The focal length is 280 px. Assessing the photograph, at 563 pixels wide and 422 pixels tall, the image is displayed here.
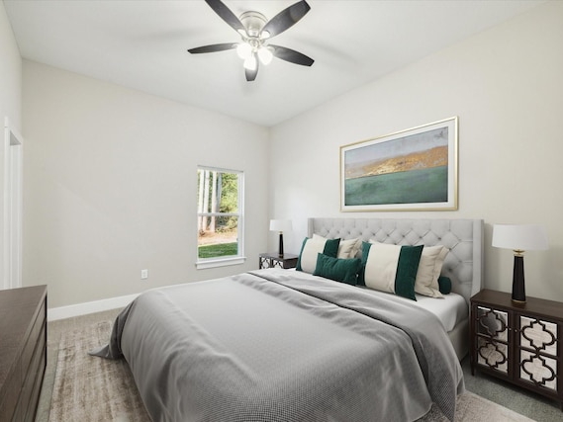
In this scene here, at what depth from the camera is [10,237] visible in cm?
270

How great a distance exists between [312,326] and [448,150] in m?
2.21

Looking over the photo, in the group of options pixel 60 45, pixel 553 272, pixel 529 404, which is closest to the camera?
pixel 529 404

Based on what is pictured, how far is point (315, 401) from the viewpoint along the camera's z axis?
1087 millimetres

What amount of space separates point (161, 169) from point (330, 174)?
239cm

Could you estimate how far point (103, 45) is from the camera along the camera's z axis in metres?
2.74

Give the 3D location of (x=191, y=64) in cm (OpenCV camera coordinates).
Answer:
(-99, -162, 305)

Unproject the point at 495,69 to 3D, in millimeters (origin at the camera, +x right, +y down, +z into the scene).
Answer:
(1880, -1244, 2410)

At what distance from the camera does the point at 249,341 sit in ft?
4.73

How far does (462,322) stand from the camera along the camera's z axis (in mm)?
2288

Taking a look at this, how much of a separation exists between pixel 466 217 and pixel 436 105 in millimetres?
1171

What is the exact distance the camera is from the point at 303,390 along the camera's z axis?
1092mm

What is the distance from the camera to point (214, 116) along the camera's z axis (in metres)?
4.39

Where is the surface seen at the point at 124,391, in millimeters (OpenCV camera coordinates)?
(-1079, 1242, 1892)

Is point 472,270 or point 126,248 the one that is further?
point 126,248

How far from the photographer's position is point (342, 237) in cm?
351

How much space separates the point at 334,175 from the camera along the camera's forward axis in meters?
3.83

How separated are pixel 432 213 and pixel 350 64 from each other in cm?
183

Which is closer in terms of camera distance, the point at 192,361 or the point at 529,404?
the point at 192,361

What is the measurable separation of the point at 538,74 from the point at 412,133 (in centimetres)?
104

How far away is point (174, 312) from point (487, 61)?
3.30m

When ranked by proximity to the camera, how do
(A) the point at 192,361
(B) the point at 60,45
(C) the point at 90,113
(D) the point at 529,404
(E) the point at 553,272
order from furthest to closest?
(C) the point at 90,113, (B) the point at 60,45, (E) the point at 553,272, (D) the point at 529,404, (A) the point at 192,361

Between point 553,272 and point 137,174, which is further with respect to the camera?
point 137,174
